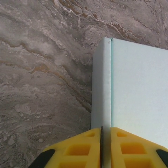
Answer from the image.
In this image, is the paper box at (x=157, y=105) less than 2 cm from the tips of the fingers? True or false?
false

